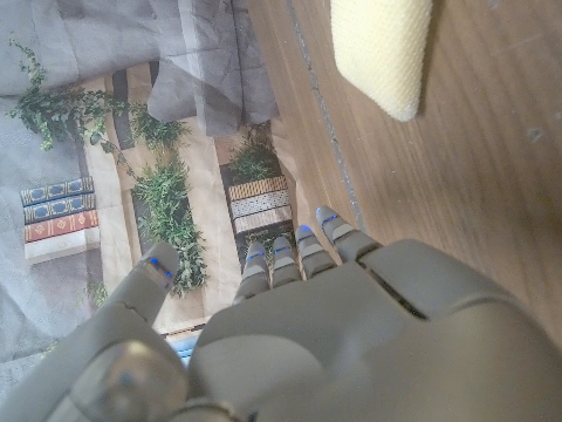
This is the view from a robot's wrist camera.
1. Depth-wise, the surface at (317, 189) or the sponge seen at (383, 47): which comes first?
sponge seen at (383, 47)
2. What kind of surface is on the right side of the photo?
It is a brown surface with a wood-grain look.
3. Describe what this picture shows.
A grey robotic hand reaches over a wood-look surface and a creased printed sheet showing books and green plants, with a pale yellow textured object near the top.
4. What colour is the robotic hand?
Grey, with small blue marks
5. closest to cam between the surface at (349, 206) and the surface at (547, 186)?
surface at (547, 186)
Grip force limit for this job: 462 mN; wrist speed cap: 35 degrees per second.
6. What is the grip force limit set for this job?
The grip force limit is 462 mN.
